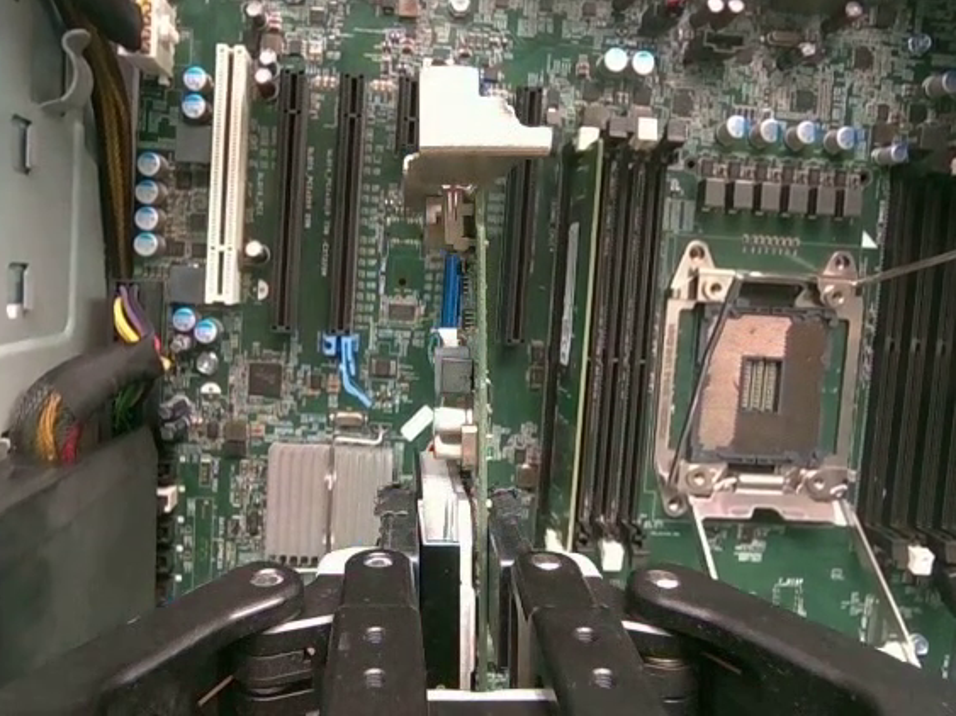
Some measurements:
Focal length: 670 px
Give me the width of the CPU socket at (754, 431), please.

~8 cm.

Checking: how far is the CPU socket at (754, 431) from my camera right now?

~25 cm.

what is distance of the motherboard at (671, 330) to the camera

~24 cm.

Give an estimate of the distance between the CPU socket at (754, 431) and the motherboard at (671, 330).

~5 cm.

